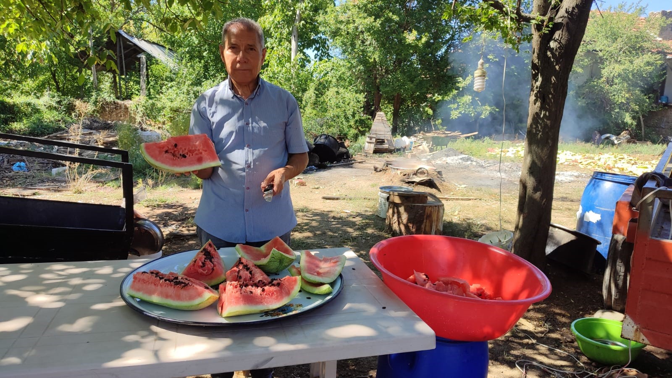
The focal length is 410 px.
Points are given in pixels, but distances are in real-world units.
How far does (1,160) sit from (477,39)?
2047 cm

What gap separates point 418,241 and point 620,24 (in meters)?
26.6

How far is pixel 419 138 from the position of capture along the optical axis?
18.9m

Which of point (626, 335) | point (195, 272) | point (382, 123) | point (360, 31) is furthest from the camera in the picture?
point (360, 31)

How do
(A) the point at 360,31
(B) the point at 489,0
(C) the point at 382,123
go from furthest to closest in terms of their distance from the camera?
(A) the point at 360,31 > (C) the point at 382,123 > (B) the point at 489,0

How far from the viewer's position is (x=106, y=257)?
8.50ft

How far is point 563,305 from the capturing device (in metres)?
4.22

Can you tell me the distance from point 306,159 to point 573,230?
371cm

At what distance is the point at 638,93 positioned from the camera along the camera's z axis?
66.8 feet

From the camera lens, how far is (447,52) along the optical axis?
20953 mm

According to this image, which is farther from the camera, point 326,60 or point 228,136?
point 326,60

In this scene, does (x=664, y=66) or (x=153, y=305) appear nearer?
(x=153, y=305)

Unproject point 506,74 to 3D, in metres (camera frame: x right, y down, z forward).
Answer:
(8.80, -5.93, 21.17)

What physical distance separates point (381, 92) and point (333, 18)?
438 cm

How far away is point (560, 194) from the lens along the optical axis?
32.7ft

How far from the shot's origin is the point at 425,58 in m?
20.8

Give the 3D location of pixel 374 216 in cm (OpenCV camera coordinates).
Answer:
(71, 52, 759)

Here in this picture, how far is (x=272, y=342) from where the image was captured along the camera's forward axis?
4.15ft

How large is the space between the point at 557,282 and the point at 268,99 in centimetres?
398

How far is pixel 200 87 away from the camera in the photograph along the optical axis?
57.9ft

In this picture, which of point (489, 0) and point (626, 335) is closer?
point (626, 335)

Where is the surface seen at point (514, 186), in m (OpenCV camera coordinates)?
(4.68, -0.07, 10.73)

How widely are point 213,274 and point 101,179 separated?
9.45 m
